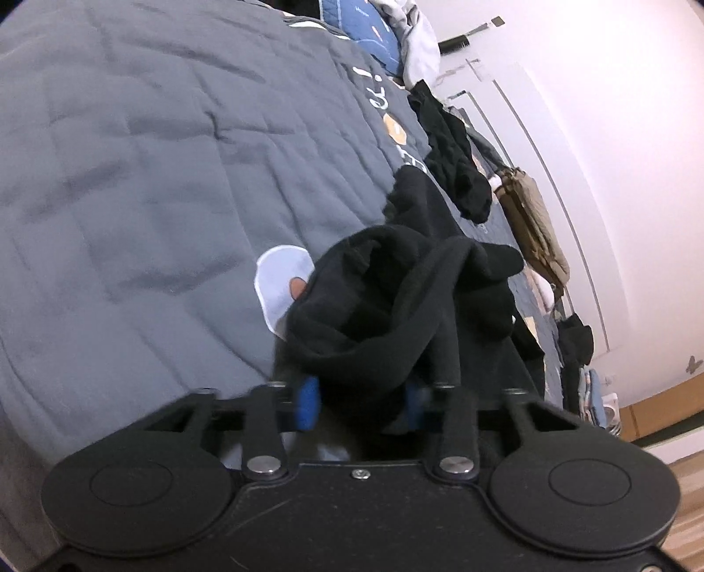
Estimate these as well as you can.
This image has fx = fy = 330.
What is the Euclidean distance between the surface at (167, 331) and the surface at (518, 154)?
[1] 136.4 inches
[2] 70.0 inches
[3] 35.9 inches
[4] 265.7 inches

[2] 70.0 inches

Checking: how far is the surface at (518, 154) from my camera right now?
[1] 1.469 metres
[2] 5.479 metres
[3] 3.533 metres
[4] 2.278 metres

[1] 1.469 metres

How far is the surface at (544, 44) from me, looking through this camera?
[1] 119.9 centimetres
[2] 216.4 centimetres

[1] 119.9 centimetres

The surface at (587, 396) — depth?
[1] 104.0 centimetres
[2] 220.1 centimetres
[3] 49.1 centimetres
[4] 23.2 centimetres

[1] 104.0 centimetres

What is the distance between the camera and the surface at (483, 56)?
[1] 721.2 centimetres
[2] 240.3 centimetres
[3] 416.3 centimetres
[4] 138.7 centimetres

[4] 138.7 centimetres

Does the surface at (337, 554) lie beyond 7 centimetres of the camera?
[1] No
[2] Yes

[1] No

